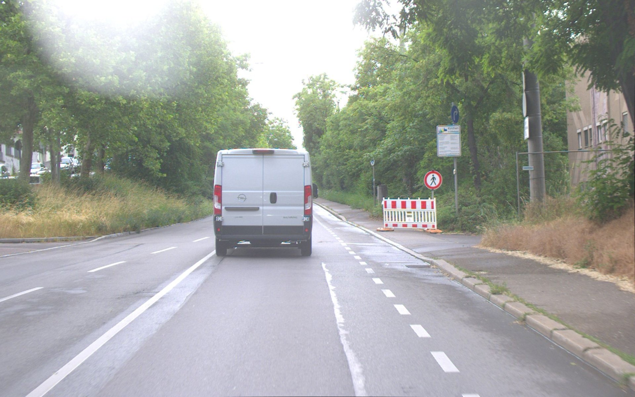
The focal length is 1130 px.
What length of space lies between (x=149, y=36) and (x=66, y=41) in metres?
4.11

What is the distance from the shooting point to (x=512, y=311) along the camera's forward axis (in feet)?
43.7

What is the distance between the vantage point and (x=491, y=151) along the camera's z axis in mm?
44203

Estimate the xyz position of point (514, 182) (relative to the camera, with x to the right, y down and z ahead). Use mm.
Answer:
(6303, -384, 35937)

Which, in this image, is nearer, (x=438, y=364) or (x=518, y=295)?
(x=438, y=364)

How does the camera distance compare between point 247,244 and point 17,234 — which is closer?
point 247,244

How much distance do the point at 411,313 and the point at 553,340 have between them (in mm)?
2568

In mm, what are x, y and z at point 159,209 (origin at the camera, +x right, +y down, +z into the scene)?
(-6172, 599, 44823)

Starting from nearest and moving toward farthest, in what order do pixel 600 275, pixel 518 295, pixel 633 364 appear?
pixel 633 364 < pixel 518 295 < pixel 600 275

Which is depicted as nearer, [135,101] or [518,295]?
[518,295]

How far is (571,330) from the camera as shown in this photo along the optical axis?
1083cm

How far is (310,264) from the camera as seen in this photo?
2051cm

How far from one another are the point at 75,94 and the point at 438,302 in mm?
30145

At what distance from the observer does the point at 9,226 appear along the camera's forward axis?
108 feet

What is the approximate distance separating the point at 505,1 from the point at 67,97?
1871 cm

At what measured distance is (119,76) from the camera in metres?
37.0

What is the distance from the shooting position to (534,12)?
22413mm

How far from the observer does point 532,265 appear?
18450mm

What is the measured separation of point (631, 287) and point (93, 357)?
7.49 metres

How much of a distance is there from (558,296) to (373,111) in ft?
161

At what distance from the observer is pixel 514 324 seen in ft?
39.9

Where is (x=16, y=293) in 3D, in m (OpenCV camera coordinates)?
(-4.23, 1.39, 16.05)

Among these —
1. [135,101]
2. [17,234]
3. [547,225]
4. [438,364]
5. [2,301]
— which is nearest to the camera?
[438,364]
